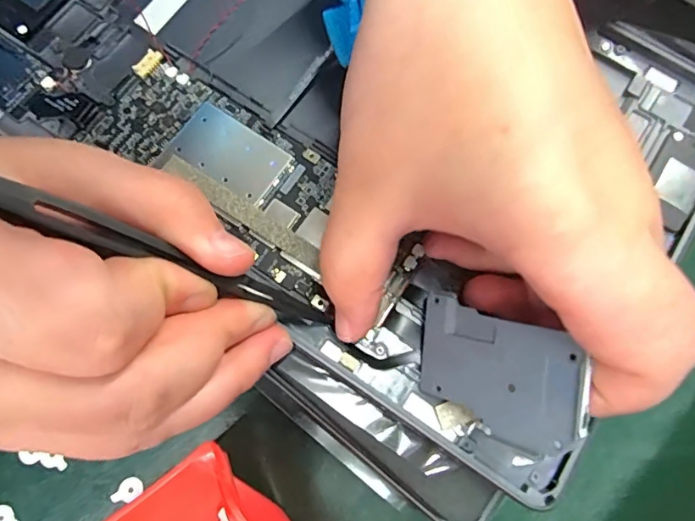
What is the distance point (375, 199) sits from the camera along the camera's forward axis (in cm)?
12.2

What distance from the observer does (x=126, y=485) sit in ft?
0.630

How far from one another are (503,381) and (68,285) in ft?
0.354

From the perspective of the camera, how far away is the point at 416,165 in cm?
11.1

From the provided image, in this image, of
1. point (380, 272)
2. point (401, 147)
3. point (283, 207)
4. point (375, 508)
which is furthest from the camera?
point (375, 508)

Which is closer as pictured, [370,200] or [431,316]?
[370,200]

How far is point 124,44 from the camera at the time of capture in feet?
0.601

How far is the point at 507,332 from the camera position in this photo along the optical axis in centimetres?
13.4

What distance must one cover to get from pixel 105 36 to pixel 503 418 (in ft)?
0.623

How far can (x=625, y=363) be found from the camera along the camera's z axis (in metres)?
0.105

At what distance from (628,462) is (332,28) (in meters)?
0.201

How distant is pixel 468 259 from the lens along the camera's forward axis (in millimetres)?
157

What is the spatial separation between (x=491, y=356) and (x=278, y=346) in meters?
0.061

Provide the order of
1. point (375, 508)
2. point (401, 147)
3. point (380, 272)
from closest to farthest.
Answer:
point (401, 147) < point (380, 272) < point (375, 508)

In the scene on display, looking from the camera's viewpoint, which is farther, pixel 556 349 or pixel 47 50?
pixel 47 50

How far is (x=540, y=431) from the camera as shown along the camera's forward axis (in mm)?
125

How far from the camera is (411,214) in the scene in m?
0.120

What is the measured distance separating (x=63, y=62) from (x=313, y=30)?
9.3 cm

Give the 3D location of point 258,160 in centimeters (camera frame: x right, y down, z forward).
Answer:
(-3.1, -3.5, 17.2)

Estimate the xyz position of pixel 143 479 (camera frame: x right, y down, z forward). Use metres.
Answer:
(-0.081, 0.086, 0.194)

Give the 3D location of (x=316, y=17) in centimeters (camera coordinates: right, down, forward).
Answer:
(-1.2, -9.7, 19.7)

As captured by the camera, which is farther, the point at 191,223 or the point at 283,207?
the point at 283,207

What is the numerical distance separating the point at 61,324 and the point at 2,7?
0.156 m
